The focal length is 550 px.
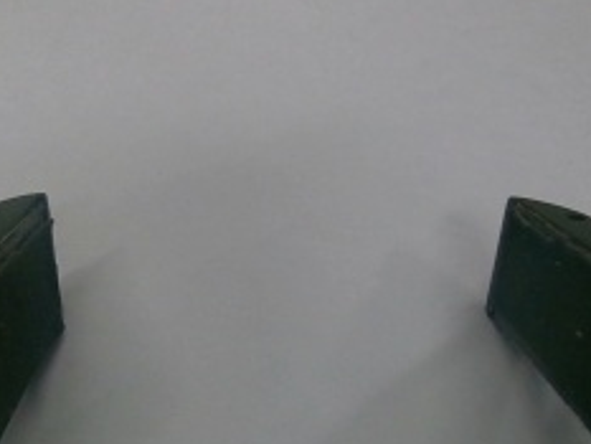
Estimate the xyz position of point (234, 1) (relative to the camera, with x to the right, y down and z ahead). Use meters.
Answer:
(-0.018, -0.064, 0.159)

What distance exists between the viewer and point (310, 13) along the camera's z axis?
15.9cm

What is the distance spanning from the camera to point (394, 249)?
114 millimetres

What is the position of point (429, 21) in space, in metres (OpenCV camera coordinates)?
(0.037, -0.057, 0.161)

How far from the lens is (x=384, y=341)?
0.102 m

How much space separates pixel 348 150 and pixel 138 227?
5.1 cm

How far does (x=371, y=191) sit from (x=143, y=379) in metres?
0.062

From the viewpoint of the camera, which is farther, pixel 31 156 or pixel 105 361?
pixel 31 156

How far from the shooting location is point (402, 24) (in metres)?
0.160

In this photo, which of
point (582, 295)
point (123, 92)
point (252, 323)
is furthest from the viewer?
point (123, 92)

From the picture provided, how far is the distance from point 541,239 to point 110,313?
73 millimetres

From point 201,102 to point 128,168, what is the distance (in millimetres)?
26

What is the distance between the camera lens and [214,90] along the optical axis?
0.136 m

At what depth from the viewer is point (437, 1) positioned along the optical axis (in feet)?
0.551

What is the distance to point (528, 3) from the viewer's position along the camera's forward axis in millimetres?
171

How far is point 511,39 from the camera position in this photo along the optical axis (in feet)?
0.525

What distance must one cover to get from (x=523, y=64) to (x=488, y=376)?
9.1 cm

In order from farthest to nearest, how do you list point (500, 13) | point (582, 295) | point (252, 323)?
1. point (500, 13)
2. point (252, 323)
3. point (582, 295)

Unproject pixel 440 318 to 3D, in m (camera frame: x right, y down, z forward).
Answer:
(0.027, 0.018, 0.106)

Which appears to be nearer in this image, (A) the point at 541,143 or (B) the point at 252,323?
(B) the point at 252,323

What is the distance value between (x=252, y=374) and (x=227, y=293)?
0.055 ft

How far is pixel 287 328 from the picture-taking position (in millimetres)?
101
